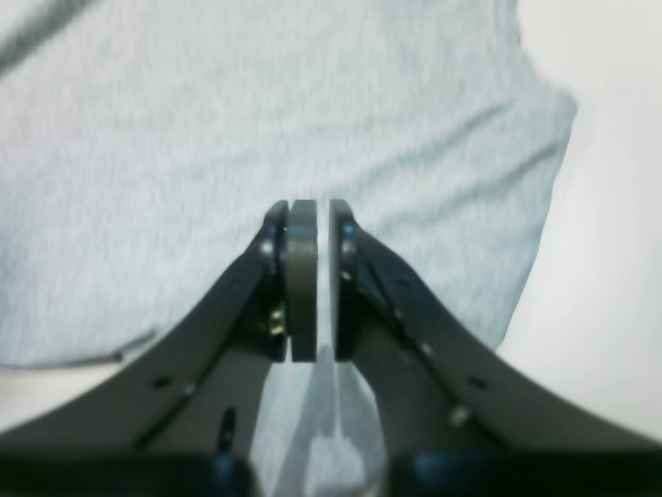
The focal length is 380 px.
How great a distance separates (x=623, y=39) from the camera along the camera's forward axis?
0.273 meters

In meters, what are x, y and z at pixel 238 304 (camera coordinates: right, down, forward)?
(-0.019, 0.011, 0.076)

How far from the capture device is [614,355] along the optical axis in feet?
0.706

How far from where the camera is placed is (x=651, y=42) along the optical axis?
0.272m

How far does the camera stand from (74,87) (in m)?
0.279

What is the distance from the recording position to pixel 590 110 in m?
0.259

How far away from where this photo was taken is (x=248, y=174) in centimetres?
25.4

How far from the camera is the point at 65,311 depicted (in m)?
0.233

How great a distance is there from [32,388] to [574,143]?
0.374m

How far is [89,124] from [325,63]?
173 millimetres

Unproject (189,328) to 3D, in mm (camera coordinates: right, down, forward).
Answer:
(-26, 15, 70)

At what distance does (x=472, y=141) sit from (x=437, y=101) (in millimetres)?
39

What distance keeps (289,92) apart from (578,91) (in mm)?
206

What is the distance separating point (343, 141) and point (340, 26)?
0.100 m

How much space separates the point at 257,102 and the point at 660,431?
0.320 meters

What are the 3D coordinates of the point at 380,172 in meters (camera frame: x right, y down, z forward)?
(0.033, -0.051, 0.251)

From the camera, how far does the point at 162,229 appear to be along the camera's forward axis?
0.246 m

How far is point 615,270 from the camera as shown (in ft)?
0.750
